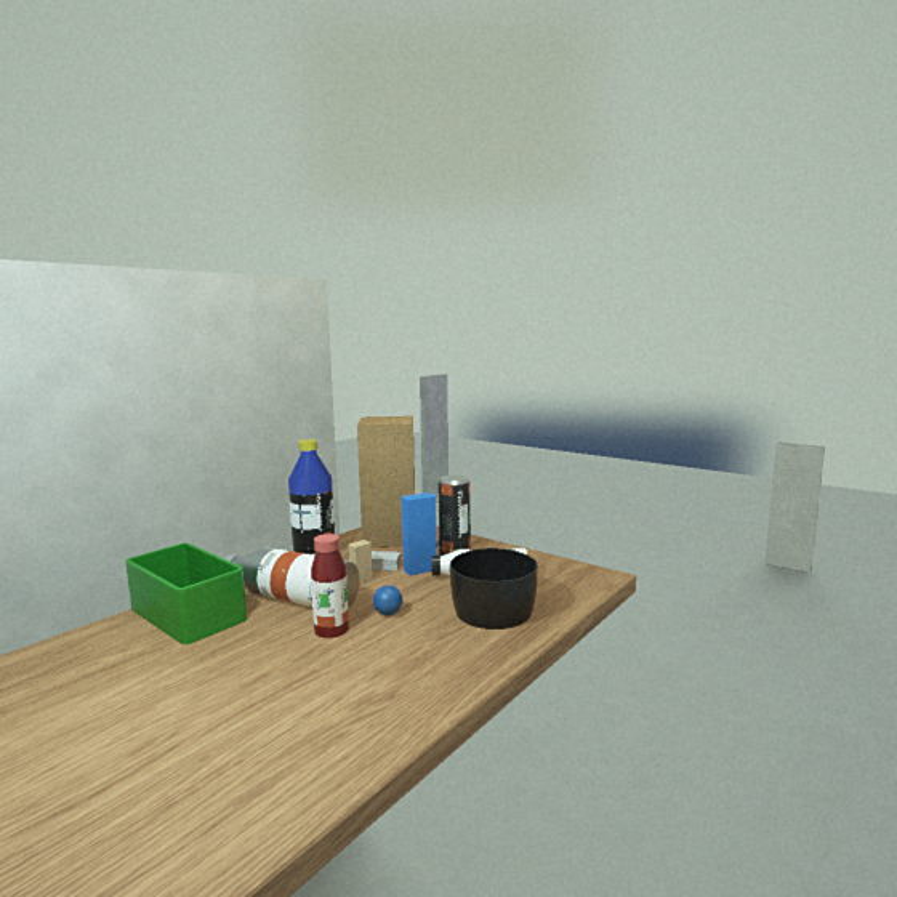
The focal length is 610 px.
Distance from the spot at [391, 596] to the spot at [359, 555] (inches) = 5.0
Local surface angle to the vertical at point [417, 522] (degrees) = 0
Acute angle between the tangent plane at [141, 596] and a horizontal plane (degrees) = 90
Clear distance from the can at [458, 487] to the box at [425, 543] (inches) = 1.3
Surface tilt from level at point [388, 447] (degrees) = 90
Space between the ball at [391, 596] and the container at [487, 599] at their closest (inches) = 2.6
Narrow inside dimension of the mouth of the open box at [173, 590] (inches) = 3.1
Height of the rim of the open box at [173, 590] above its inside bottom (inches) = 2.7
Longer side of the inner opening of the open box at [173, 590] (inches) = 5.9
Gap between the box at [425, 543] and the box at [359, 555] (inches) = 2.2
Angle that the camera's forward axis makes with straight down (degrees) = 79
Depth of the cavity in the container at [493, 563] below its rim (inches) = 2.4
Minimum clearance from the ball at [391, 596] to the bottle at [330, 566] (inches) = 1.5
